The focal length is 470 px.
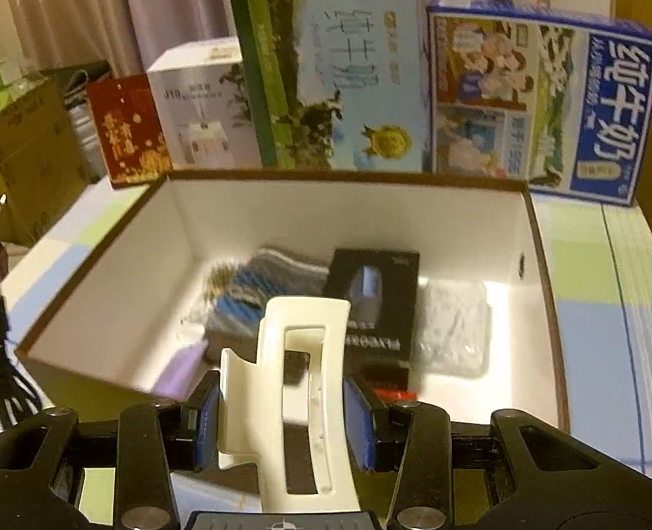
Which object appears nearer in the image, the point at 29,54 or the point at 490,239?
the point at 490,239

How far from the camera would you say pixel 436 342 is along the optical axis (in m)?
0.369

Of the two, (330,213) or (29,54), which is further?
(29,54)

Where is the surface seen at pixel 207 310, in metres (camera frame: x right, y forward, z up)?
(-0.110, 0.427, -0.042)

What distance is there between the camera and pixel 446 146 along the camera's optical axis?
0.563m

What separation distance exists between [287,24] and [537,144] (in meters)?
0.324

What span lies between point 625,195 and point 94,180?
155.3 centimetres

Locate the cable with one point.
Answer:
[11,389]

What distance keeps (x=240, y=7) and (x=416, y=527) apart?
519 millimetres

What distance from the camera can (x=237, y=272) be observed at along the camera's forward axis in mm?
434

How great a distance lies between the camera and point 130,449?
72 mm

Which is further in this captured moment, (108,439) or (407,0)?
(407,0)

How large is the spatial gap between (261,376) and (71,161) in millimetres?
1468

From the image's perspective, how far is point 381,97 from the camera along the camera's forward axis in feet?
1.645

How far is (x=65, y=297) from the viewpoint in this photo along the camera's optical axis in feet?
1.037

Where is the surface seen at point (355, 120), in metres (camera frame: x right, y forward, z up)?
(0.036, 0.528, 0.167)

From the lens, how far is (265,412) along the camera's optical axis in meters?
0.136

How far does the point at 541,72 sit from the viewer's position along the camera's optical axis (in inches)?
18.17
